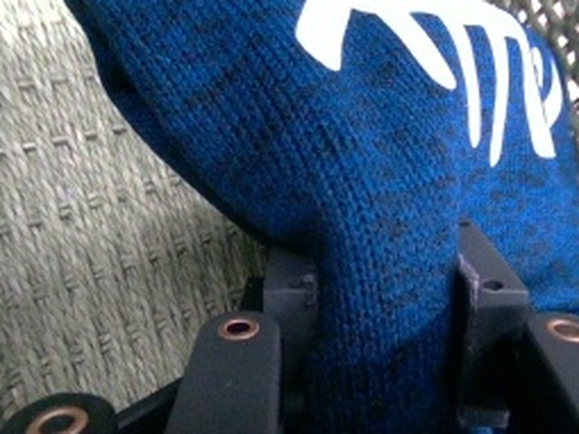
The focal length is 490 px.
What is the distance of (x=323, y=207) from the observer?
0.082 meters

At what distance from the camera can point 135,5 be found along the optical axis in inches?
3.50

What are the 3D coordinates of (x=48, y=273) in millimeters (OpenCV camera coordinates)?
(-88, 21, 188)

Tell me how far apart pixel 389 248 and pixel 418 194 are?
0.012 m

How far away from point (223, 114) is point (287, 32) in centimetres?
1.9

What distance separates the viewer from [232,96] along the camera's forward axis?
0.285ft

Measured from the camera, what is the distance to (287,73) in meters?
0.086

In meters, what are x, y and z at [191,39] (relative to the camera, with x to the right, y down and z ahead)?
(-0.017, -0.031, 0.089)

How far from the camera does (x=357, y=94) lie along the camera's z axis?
0.089 metres

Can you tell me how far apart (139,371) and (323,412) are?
0.126 metres

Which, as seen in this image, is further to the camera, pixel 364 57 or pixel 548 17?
pixel 548 17

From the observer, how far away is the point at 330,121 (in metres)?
0.084

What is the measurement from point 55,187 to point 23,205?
13 mm

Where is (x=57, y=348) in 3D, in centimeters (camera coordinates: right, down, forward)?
(-8.3, 4.7, 18.3)

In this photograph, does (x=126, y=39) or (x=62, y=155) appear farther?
(x=62, y=155)

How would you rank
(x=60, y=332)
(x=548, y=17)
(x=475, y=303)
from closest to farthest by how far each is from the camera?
(x=475, y=303) < (x=60, y=332) < (x=548, y=17)

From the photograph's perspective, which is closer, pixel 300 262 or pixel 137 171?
pixel 300 262

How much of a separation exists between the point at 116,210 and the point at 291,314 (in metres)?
0.136

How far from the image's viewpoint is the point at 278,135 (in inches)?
3.34

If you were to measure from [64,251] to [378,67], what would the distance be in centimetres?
14.5

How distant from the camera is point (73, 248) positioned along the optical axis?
0.191 metres

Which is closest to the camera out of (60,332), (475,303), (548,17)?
(475,303)

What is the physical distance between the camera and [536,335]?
69 mm
